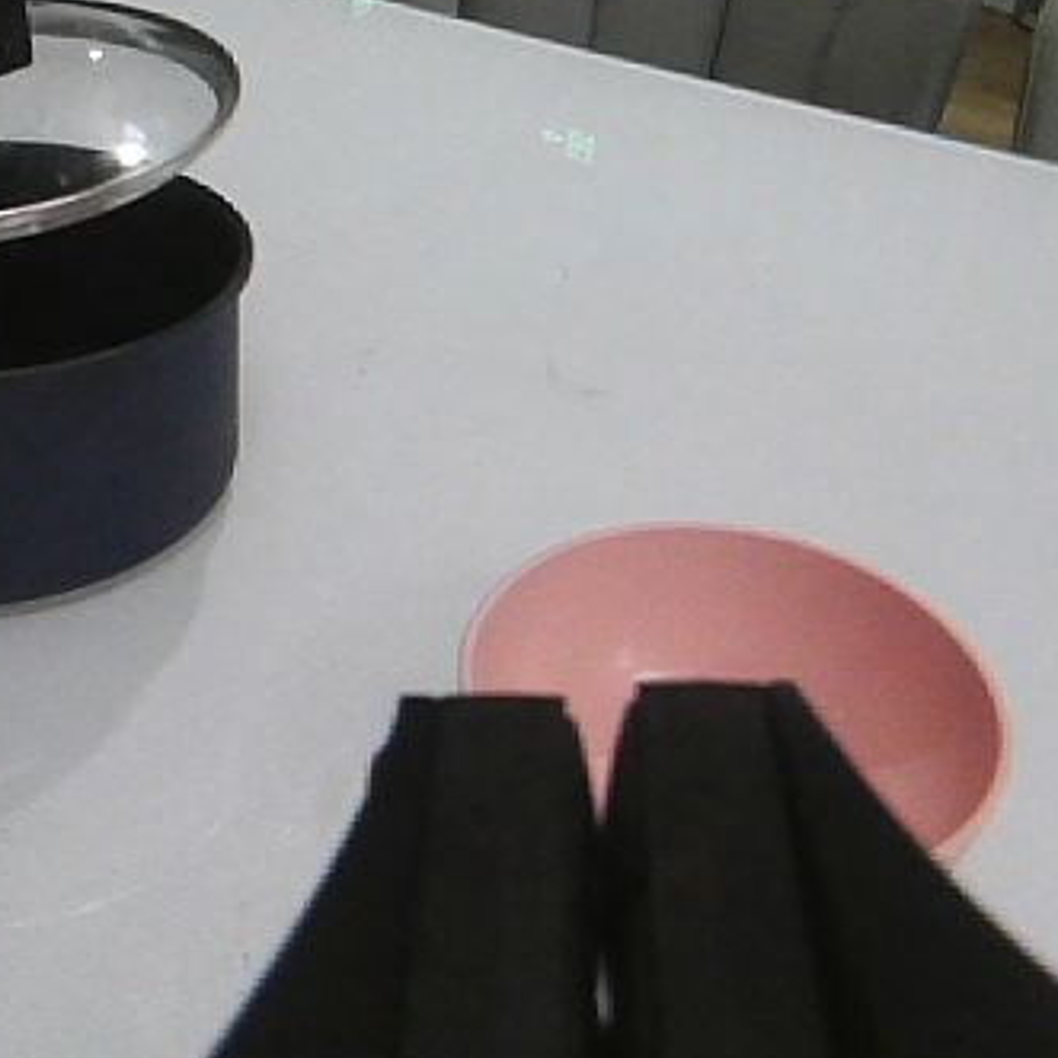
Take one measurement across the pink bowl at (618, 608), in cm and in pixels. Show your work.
Actual span ≈ 13.6 cm
Edges: (471, 625), (1005, 721)
Apparent span = √((1005 - 471)² + (721 - 625)²) = 543 px
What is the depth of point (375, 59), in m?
0.950
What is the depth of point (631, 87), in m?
0.949
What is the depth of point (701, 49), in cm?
147.2
